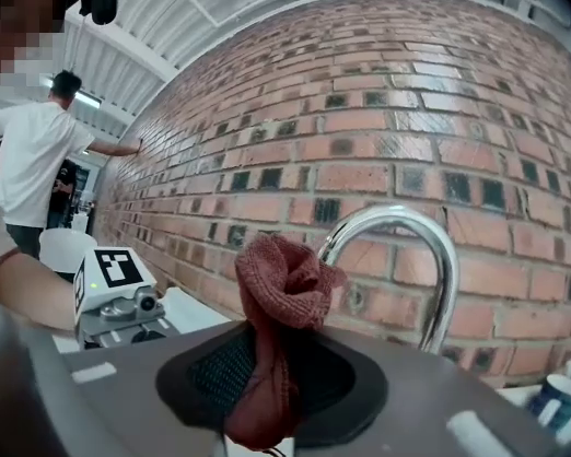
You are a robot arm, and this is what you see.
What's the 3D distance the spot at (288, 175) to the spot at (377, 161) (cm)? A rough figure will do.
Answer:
16 centimeters
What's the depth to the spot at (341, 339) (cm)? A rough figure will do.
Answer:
7 centimeters
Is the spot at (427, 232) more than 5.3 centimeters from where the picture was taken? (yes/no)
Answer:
yes
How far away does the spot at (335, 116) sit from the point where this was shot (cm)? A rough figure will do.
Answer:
29 centimeters
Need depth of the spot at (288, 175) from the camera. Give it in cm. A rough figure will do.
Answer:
30 centimeters
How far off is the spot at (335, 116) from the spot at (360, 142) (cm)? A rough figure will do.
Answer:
8 centimeters
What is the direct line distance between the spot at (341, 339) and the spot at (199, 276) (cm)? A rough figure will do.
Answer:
37 centimeters
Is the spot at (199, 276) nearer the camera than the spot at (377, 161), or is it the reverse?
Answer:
the spot at (377, 161)
